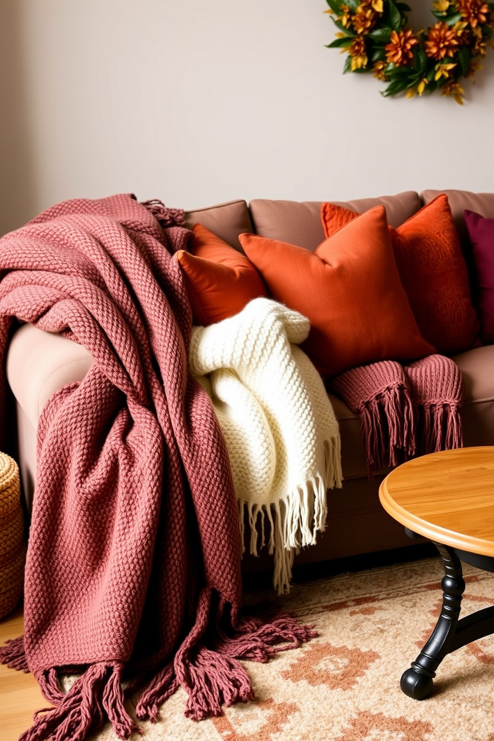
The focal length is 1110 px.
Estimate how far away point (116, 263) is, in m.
3.006
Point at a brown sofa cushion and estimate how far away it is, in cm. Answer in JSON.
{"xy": [309, 215], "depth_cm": 369.5}
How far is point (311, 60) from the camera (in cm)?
407.5
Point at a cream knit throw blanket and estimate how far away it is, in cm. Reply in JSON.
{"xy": [271, 425], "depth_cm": 289.4}
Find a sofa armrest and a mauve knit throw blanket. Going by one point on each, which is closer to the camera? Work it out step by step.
Sofa armrest: at (39, 385), depth ≈ 275.7 cm
Mauve knit throw blanket: at (404, 408), depth ≈ 304.7 cm
Depths: 275.7 < 304.7
Closer: sofa armrest
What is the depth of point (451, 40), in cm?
414.2
